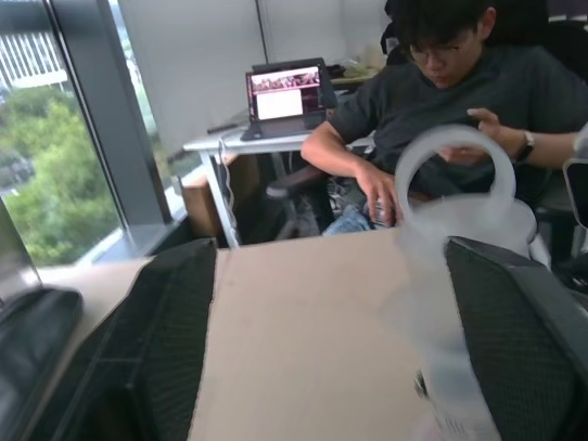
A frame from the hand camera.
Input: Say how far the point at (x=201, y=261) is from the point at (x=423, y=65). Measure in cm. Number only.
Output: 98.6
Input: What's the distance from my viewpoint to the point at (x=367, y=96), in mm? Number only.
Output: 1172
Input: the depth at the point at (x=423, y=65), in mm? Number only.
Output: 958
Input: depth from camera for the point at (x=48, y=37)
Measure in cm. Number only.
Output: 136.9
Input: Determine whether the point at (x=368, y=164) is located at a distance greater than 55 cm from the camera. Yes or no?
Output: Yes
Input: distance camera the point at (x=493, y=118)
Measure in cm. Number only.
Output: 85.5
